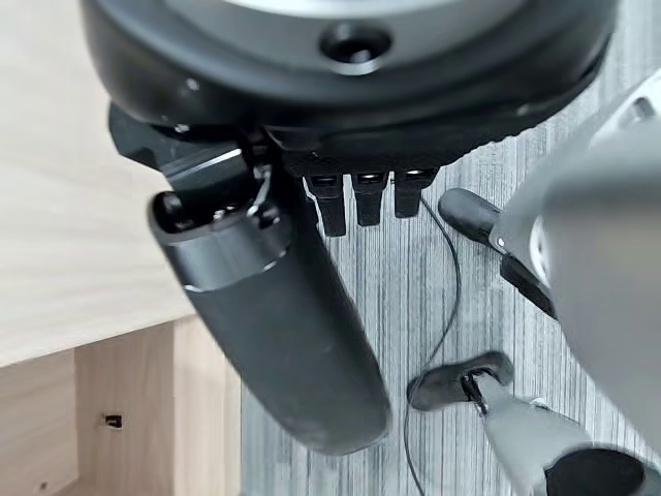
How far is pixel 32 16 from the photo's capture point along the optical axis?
241 millimetres

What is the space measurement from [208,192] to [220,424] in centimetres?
62.2

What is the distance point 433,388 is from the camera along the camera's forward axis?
1.919 feet

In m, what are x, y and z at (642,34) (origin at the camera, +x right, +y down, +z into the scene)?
(0.523, -0.372, 0.502)

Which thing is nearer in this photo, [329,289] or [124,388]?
[329,289]

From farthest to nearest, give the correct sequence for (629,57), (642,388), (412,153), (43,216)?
1. (629,57)
2. (43,216)
3. (642,388)
4. (412,153)

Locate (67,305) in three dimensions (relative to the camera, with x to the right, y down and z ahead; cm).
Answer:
(-23.4, 4.2, 28.0)

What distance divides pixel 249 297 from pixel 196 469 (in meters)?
0.675

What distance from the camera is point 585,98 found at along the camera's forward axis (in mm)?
526

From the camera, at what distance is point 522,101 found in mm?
49

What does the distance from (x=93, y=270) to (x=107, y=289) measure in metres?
0.026

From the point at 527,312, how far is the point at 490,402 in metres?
0.176

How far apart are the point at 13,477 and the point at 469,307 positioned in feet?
2.783

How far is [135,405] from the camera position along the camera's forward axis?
59.1cm

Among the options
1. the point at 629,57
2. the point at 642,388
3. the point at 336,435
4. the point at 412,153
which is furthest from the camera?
the point at 629,57

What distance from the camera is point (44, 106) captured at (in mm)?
256

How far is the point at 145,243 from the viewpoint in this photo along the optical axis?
363mm

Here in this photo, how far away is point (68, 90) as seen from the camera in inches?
10.83

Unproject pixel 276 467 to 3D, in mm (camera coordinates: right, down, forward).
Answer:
(-111, 439, 654)

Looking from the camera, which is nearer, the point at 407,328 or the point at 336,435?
the point at 336,435

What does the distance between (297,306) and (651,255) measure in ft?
0.383

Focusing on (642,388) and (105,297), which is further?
(105,297)

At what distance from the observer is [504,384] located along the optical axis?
22.11 inches
